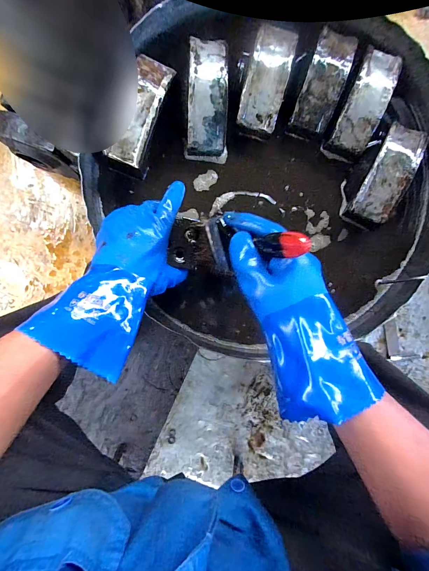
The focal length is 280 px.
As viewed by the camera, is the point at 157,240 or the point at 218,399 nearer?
the point at 157,240

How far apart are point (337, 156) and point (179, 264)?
0.326 m

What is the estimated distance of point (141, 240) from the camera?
0.342 meters

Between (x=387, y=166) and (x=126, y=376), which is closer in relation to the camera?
(x=387, y=166)

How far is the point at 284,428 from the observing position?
0.815 metres

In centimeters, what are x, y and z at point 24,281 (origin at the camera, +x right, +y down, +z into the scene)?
(-56.3, -1.3, 82.3)

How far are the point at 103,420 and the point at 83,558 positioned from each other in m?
0.664

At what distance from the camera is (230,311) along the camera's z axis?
475 mm

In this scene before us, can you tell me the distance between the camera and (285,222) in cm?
47.6

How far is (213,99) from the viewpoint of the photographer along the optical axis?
0.419 metres

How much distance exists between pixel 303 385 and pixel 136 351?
62.7 centimetres

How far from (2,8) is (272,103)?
649mm

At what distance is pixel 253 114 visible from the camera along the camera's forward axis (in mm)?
436

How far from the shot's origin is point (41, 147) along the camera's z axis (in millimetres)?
654

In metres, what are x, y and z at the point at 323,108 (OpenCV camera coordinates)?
(0.169, -0.274, 0.429)

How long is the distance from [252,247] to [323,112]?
0.968 feet

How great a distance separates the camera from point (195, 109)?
41.9 cm

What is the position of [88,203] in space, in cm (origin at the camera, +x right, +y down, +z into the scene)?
(-18.7, -12.2, 41.4)

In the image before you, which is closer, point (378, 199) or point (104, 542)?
point (104, 542)

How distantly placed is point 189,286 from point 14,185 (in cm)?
71.2

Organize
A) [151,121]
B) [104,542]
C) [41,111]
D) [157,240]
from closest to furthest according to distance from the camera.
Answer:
[104,542] → [157,240] → [151,121] → [41,111]

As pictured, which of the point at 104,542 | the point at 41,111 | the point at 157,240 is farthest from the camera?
the point at 41,111

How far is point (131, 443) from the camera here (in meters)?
0.800
